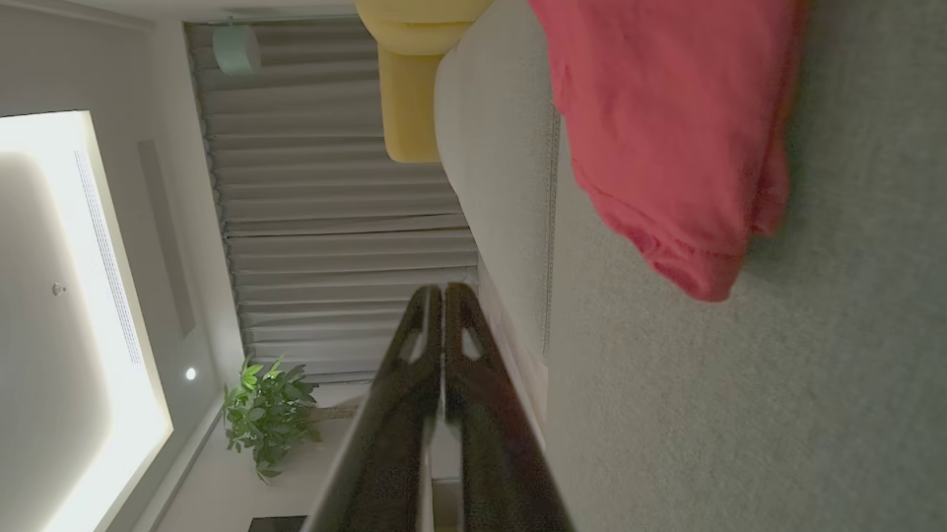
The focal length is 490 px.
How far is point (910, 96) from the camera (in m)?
0.108
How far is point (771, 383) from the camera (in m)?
0.155
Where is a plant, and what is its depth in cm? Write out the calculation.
Location: (268, 403)
Endpoints: (229, 444), (305, 381)
Apparent span = sqrt((305 - 229)^2 + (444 - 381)^2) = 99 px
Physical span ≈ 66.3 cm
Distance from the camera = focal length * physical span / apparent span = 490 * 66.3 / 99 = 328.2 cm
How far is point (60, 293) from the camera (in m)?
2.489
